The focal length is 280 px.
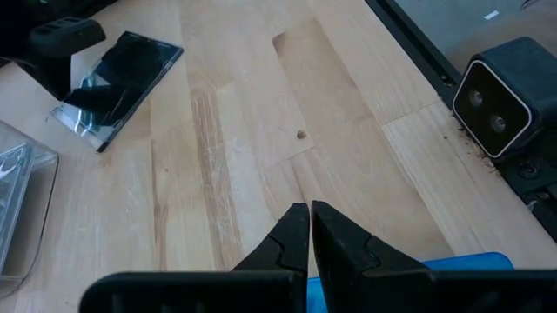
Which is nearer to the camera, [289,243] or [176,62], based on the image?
[289,243]

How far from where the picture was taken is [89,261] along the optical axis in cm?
22.7

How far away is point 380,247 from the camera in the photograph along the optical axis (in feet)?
0.225

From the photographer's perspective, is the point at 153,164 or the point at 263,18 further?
the point at 263,18

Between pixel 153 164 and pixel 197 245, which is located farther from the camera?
pixel 153 164

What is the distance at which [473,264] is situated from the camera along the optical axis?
0.135m

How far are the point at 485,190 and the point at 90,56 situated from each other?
46.3 cm

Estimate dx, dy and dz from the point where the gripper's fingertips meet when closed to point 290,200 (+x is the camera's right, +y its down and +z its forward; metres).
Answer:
(-0.004, 0.008, 0.082)

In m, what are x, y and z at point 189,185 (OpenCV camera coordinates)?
(-0.074, 0.021, 0.226)

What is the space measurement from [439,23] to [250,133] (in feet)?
0.563

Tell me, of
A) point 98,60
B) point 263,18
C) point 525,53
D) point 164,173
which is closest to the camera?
point 525,53

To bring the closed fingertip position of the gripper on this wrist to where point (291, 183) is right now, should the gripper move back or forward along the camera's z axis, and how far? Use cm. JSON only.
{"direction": "forward", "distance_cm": 8.7}

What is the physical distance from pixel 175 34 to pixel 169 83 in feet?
0.264

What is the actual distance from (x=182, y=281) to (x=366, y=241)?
5.0 centimetres

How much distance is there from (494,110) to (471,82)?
0.020m

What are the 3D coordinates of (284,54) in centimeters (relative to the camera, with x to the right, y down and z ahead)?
(0.3, -9.6, 25.6)

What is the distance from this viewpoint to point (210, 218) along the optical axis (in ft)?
0.677

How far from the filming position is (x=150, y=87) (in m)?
0.304

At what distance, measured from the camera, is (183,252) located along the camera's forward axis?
20.1cm

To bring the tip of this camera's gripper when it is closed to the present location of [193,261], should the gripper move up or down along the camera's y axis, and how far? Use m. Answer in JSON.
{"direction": "down", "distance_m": 0.052}

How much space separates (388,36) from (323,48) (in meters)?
0.053

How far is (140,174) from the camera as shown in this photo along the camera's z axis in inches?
9.85

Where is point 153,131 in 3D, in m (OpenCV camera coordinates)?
(-0.122, -0.027, 0.270)

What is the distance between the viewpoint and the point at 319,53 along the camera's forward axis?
0.242 m

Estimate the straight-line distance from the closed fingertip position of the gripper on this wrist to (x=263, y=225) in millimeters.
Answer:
88

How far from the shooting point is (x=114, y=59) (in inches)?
14.03

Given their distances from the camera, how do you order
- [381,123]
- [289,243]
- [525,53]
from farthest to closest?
1. [381,123]
2. [525,53]
3. [289,243]
